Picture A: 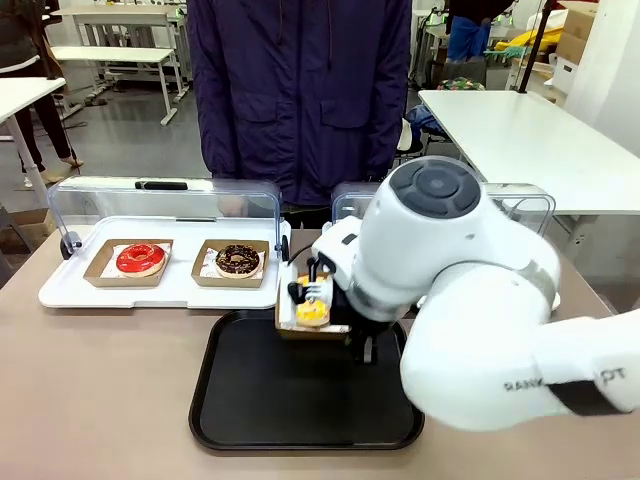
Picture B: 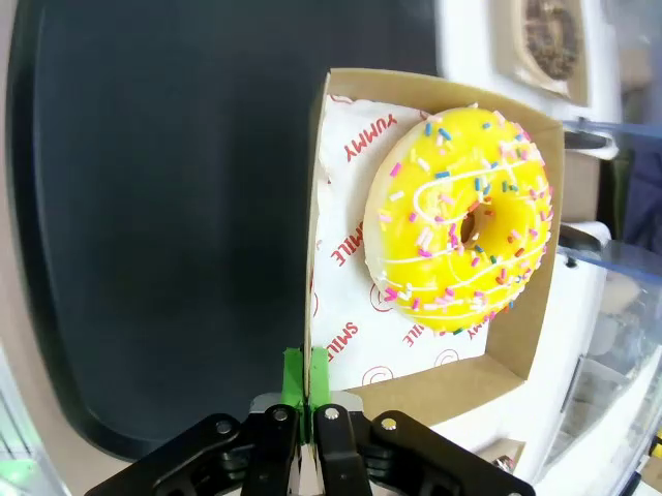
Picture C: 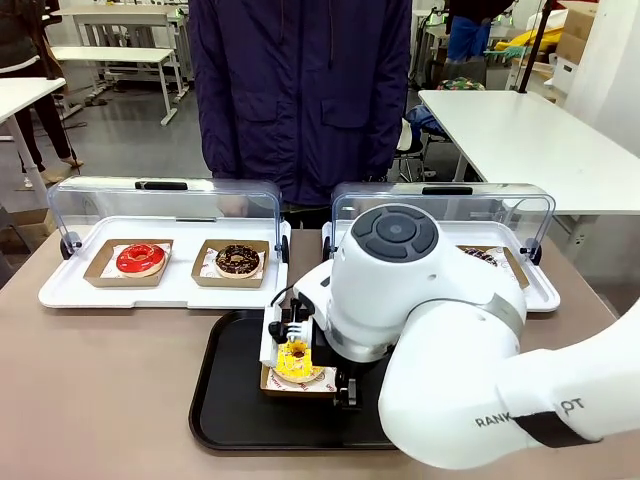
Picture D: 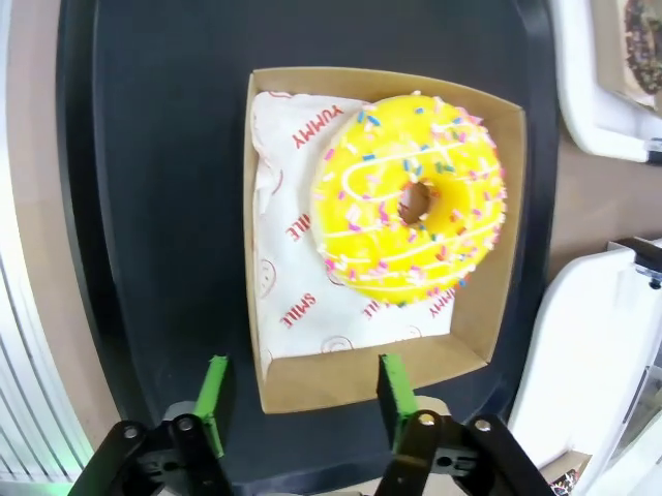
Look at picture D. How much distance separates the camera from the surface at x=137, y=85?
About 140 mm.
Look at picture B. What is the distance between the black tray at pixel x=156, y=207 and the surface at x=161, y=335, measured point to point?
About 76 mm.
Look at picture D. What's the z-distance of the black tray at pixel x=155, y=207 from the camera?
About 157 mm.
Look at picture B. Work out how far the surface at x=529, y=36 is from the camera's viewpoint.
About 218 mm.
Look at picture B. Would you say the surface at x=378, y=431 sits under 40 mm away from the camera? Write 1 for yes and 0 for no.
0
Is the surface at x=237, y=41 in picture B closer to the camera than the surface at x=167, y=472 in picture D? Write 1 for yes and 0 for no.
0
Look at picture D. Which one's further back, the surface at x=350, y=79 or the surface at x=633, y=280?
The surface at x=633, y=280.
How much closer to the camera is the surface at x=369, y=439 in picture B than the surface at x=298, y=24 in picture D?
50 mm.
